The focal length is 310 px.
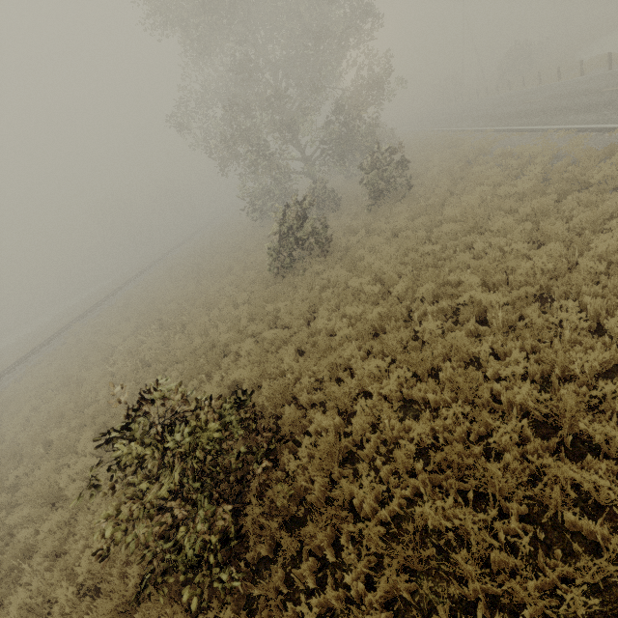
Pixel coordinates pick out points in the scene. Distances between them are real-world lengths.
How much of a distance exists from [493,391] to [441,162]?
57.6 feet

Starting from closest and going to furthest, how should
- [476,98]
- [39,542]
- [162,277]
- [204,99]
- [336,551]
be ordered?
1. [336,551]
2. [39,542]
3. [204,99]
4. [162,277]
5. [476,98]

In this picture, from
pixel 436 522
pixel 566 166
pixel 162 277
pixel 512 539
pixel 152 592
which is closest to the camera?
pixel 512 539

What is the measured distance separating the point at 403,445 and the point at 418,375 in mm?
1843

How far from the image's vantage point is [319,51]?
63.8 ft

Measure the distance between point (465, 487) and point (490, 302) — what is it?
3.99 meters

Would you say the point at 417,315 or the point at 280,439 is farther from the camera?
the point at 417,315

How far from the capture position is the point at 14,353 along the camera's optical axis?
3084 cm

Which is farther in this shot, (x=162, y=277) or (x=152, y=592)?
(x=162, y=277)

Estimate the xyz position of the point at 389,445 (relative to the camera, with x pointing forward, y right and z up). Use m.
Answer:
(5.55, 1.45, -2.45)

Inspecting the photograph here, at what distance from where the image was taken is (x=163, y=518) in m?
4.12

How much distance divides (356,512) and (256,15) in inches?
1103

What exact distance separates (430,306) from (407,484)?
4412mm

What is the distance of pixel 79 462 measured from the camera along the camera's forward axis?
867cm

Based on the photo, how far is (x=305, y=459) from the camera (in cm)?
566

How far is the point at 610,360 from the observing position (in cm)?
487

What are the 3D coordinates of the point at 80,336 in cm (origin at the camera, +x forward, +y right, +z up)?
(2403, -1776, -214)

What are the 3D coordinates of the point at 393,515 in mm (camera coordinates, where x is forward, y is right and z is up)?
(4594, 1256, -3065)

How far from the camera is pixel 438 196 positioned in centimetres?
1379

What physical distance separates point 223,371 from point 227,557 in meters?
5.95

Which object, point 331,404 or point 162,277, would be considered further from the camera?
point 162,277

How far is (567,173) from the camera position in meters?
10.2
